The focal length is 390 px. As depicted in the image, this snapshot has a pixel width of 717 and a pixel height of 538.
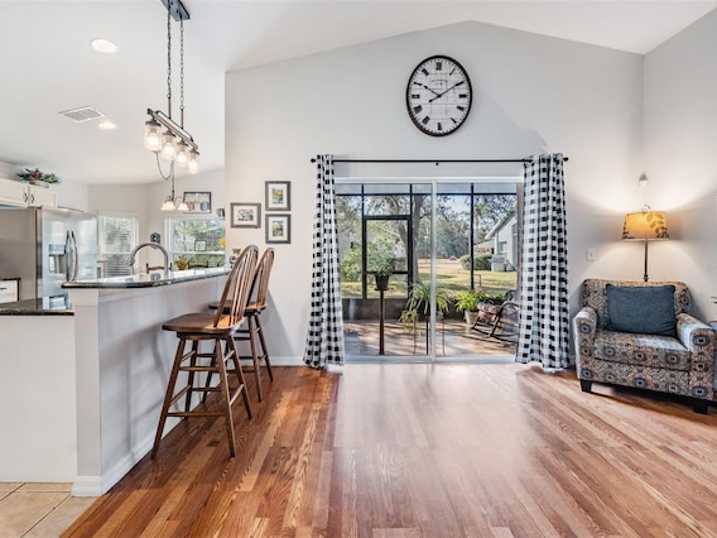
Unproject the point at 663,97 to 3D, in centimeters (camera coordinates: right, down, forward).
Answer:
(290, -163, 376)

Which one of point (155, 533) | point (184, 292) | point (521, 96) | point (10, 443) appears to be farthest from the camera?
point (521, 96)

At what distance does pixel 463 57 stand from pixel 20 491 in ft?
15.2

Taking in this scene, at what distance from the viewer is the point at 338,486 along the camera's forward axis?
1.83m

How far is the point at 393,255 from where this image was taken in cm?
404

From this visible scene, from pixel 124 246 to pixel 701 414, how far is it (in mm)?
8134

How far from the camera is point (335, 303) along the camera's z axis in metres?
3.73

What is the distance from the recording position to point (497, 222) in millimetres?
4084

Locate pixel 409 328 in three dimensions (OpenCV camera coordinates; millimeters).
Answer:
(532, 627, 4071)

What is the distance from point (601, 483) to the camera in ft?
6.21

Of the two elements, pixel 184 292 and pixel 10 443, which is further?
pixel 184 292

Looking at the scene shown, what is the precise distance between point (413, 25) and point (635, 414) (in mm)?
3777

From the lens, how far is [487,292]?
13.5ft

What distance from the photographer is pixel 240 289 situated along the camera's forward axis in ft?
7.60

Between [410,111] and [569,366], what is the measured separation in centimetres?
297

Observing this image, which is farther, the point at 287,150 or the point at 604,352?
the point at 287,150

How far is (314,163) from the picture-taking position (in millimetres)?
3835

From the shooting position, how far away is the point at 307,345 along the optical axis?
3781 mm

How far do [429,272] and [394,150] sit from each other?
1.28 metres

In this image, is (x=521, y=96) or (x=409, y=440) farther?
(x=521, y=96)

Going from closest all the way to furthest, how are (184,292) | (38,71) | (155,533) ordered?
1. (155,533)
2. (184,292)
3. (38,71)

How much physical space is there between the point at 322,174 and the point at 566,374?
2.97m

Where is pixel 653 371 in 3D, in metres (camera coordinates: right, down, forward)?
(2.19, 0.77, 2.95)
